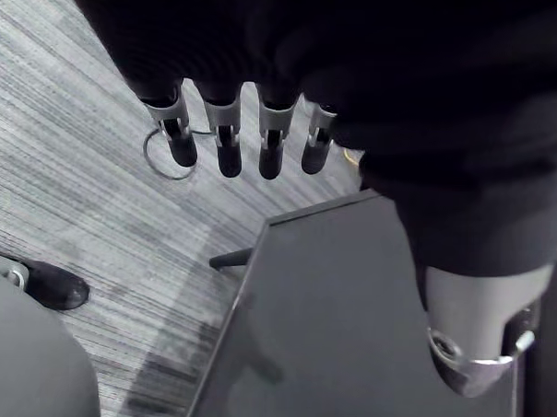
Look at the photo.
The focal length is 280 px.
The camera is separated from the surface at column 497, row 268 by 4.7 cm.
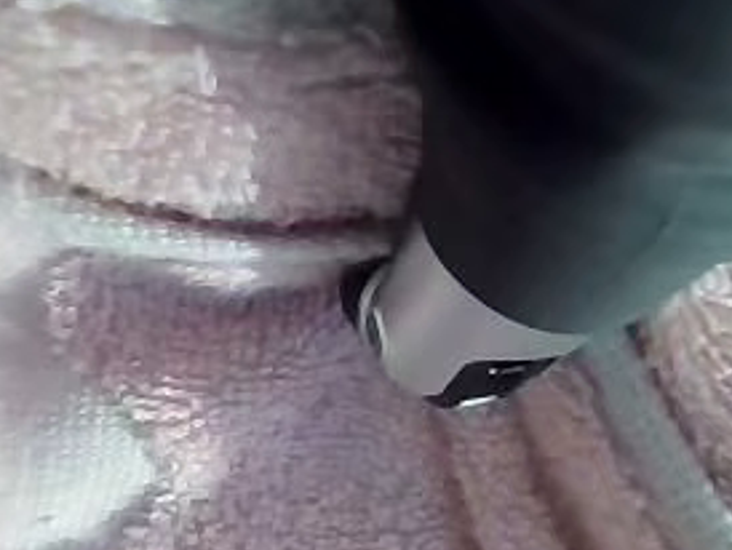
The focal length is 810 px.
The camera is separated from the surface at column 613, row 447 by 10.4 cm.
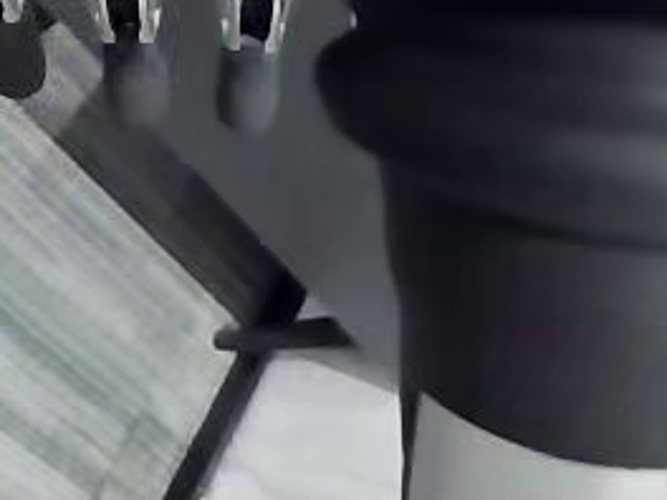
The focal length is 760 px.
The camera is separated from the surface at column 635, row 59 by 5.2 cm.
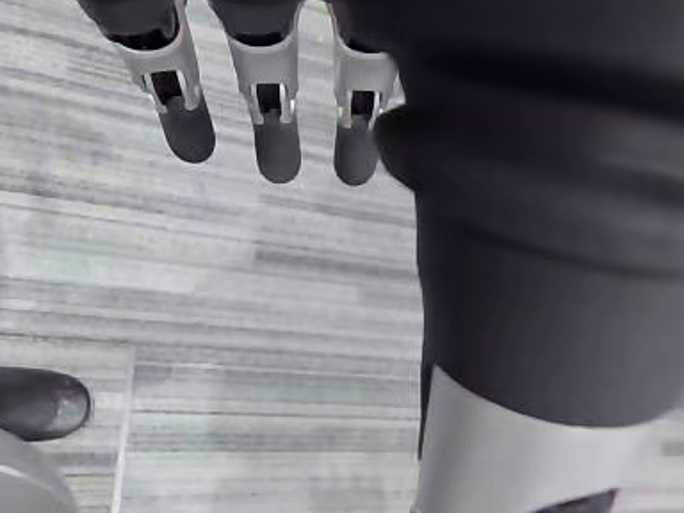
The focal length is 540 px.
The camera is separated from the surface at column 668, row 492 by 87.7 cm.
